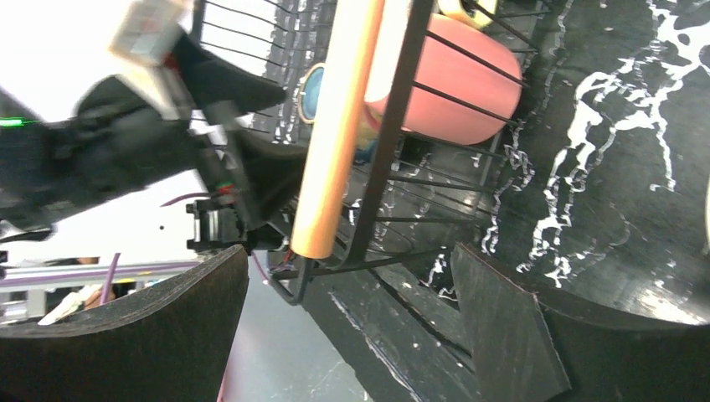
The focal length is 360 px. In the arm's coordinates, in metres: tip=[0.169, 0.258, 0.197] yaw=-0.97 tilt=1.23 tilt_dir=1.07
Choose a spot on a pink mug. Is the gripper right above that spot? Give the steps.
Pink mug: pixel (452, 84)
Going straight down, the gripper lands at: (552, 247)
Gap right in the image ≈ -0.009 m
Gap up in the image ≈ 0.101 m
Image right, in the arm's axes = (cos(yaw), sin(yaw)) = (cos(-0.97), sin(-0.97)) = (0.565, -0.825)
Image up, in the arm's axes = (-sin(yaw), cos(yaw)) = (0.825, 0.565)
Move = gap right × image right + gap up × image up = -0.009 × (0.565, -0.825) + 0.101 × (0.825, 0.565) = (0.078, 0.064) m
Goal = tip + move = (0.169, 0.258) + (0.078, 0.064) = (0.247, 0.322) m
Length of the move = √(0.078² + 0.064²) = 0.101 m
Lined up (within 0.02 m)? 0.101 ≥ 0.02, so no
